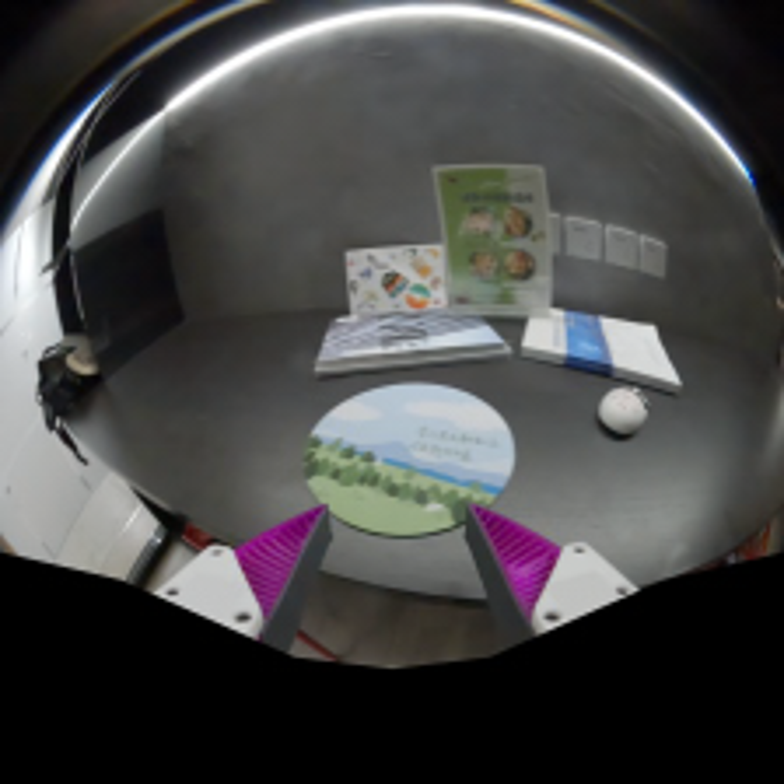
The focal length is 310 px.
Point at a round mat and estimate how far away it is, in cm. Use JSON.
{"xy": [418, 456], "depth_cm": 29.5}
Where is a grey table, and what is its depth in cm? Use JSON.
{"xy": [211, 439], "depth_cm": 34.6}
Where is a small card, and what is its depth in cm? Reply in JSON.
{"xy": [393, 278], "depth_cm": 63.4}
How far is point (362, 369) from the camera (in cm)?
45.4
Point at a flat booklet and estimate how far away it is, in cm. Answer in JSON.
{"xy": [407, 341], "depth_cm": 50.9}
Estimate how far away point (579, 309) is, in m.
0.591
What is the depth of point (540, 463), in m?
0.272
